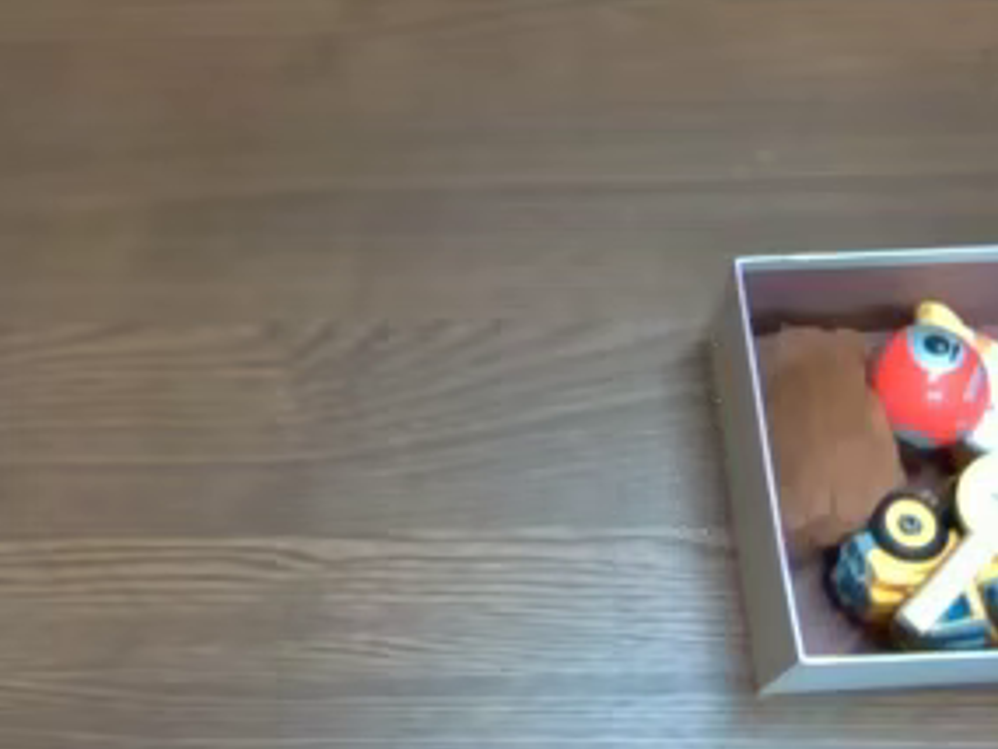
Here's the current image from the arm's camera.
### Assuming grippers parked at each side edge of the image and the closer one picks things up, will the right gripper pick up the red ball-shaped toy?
yes

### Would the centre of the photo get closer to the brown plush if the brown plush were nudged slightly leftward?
yes

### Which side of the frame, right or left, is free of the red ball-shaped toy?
left

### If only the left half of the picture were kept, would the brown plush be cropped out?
yes

